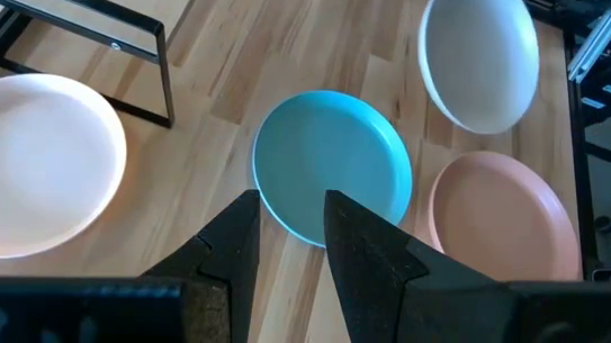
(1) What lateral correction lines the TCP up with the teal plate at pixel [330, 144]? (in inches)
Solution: Right 2.7 inches.
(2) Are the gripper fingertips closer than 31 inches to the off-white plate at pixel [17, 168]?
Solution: Yes.
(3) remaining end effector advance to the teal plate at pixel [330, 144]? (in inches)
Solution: About 12.4 inches.
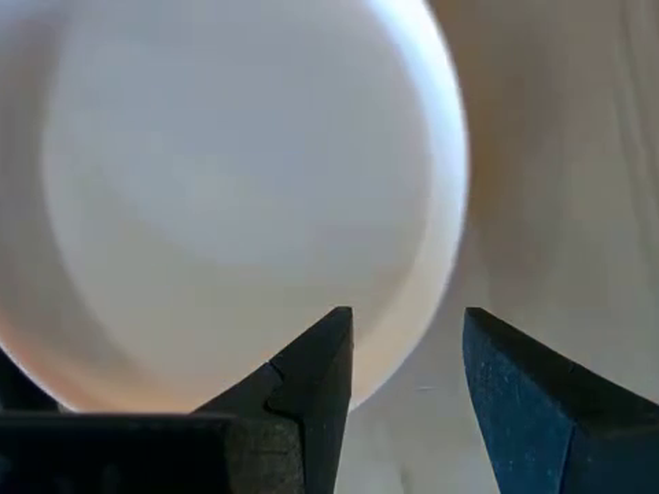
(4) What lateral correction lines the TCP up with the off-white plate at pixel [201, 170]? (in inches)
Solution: Left 2.9 inches.
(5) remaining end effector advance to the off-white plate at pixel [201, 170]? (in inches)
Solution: About 2.5 inches.
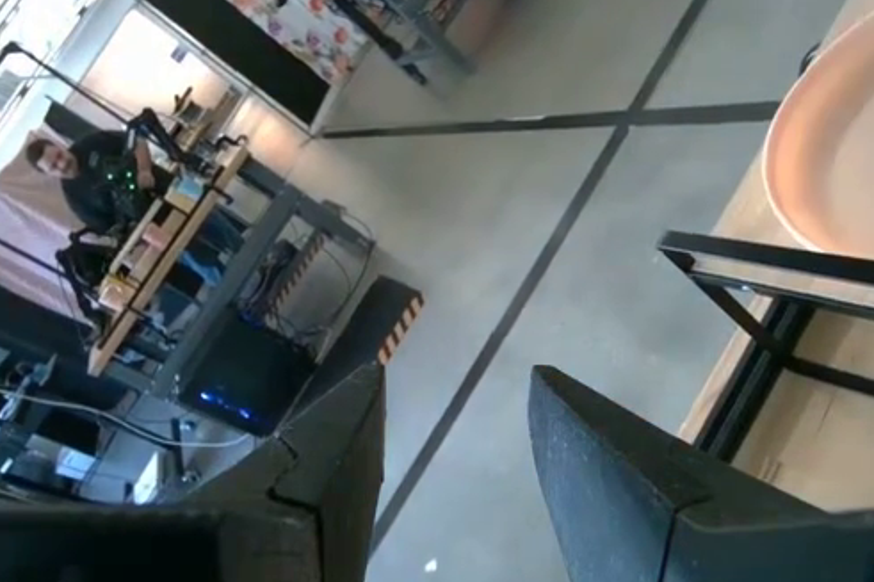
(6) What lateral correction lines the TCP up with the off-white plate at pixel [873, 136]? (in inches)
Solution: Right 8.8 inches.
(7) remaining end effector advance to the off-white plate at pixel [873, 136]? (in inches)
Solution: About 8.0 inches.
